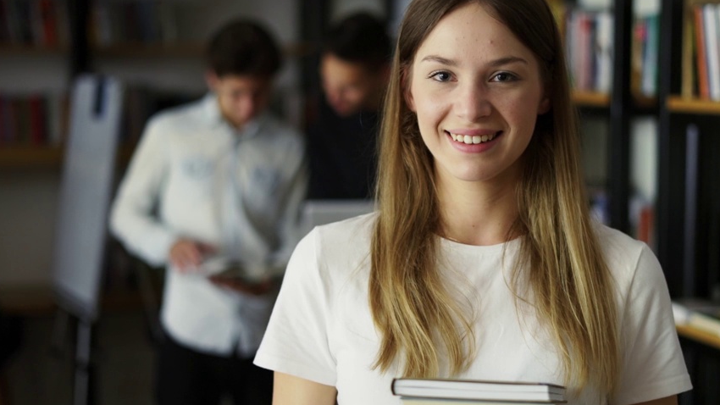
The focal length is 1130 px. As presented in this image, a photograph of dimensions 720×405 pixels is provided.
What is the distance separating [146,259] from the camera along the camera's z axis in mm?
3362

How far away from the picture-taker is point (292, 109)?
533 centimetres

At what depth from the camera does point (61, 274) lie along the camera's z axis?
4.34 meters

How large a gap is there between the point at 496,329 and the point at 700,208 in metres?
1.80

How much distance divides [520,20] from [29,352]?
4.48 metres

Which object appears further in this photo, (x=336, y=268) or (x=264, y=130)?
(x=264, y=130)

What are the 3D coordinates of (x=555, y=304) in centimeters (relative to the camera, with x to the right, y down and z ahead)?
(25, 13, 143)

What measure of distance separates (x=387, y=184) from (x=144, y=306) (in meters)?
3.82

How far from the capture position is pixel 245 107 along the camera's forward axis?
10.8 feet

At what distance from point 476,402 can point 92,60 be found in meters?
4.46

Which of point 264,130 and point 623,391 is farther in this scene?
point 264,130

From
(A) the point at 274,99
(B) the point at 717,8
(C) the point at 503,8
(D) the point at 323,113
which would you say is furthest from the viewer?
(A) the point at 274,99

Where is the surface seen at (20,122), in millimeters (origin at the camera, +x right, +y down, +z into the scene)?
(-1530, -362, 5235)

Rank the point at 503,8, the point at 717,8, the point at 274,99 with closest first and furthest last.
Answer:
1. the point at 503,8
2. the point at 717,8
3. the point at 274,99

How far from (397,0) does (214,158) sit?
2.25 meters

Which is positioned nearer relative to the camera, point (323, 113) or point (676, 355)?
point (676, 355)

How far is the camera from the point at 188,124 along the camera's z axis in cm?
338

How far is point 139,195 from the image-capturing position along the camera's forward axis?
11.1 ft

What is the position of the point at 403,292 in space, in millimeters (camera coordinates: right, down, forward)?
(56, 115, 1449)

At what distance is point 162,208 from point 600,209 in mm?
1319

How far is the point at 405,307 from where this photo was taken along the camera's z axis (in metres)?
1.43

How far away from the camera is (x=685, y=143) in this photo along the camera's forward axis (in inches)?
113

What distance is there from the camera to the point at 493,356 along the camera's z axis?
1415mm
